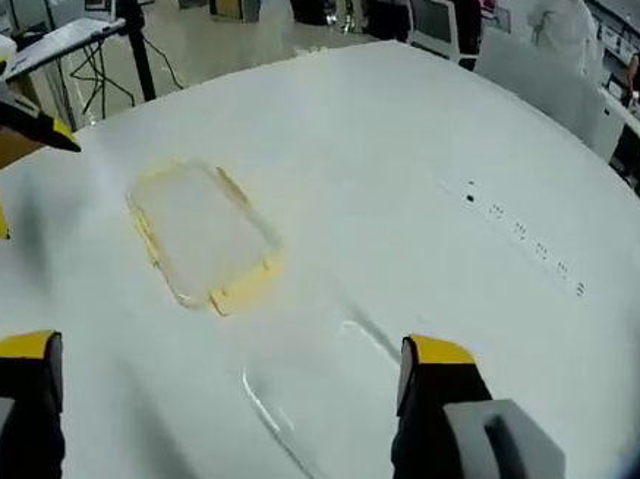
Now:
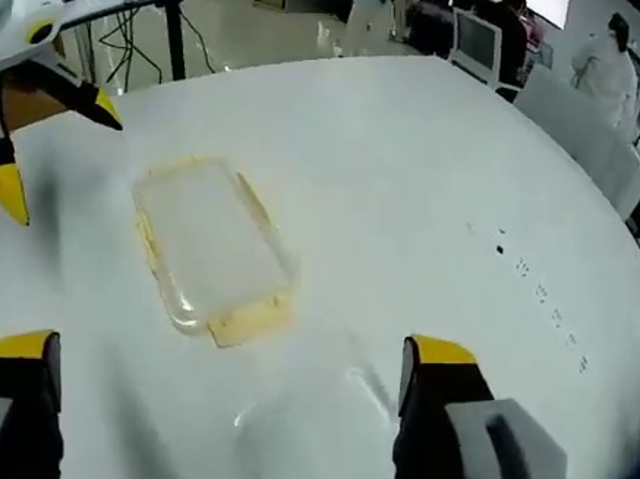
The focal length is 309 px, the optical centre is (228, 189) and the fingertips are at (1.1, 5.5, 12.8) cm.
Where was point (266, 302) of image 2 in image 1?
[257, 269]
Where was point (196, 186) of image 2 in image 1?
[182, 186]
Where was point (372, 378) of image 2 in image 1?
[365, 323]
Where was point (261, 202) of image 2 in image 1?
[241, 190]
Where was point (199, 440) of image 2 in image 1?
[211, 399]
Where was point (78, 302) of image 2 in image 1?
[86, 301]
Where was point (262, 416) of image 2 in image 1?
[265, 368]
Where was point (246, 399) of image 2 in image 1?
[249, 355]
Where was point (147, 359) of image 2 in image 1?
[157, 337]
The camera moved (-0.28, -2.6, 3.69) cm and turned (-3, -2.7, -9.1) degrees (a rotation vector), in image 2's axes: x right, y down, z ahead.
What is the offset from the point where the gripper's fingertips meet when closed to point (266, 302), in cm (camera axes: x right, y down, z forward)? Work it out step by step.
In image 1: (257, 269)
Lens distortion: small
With the camera's turn undone = (257, 269) rotated by (3, 2.7, 9.1) degrees = (260, 257)
Disparity in y = 257 - 302 = -45 px
Pixels from centre = 257 - 189 = 68 px
Depth = (focal length × move down - pixels from centre × move ahead) / disparity = (309 × (-2.6) - 68 × 3.69) / (-45) = (-803.4 - 250.92) / (-45) = -1054.32 / (-45) = 23.4 cm
Right of the camera ≈ 3.0 cm
Down from the camera ≈ 9.0 cm
Offset = (right, down, depth) - fingertips = (3.0, 9.0, 23.4) - (1.1, 5.5, 12.8) = (1.9, 3.5, 10.6) cm
Is that point where the fingertips would close? no
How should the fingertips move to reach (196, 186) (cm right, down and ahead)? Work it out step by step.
In image 1: (182, 186)
Lens distortion: small
With the camera's turn undone = (182, 186) rotated by (3, 2.7, 9.1) degrees = (199, 164)
Disparity in y = 164 - 186 = -22 px
Pixels from centre = 164 - 189 = -25 px
Depth = (focal length × move down - pixels from centre × move ahead) / disparity = (309 × (-2.6) - (-25) × 3.69) / (-22) = (-803.4 - (-92.25)) / (-22) = -711.15 / (-22) = 32.3 cm
Right of the camera = (x - centre x) × depth / focal length = (196 - 228) × 32.3 / 309 = -3.3 cm
Down from the camera = (y - centre y) × depth / focal length = (186 - 189) × 32.3 / 309 = -0.3 cm
Offset = (right, down, depth) - fingertips = (-3.3, -0.3, 32.3) - (1.1, 5.5, 12.8) = (-4.4, -5.8, 19.5) cm
Is that point where the fingertips would close? no
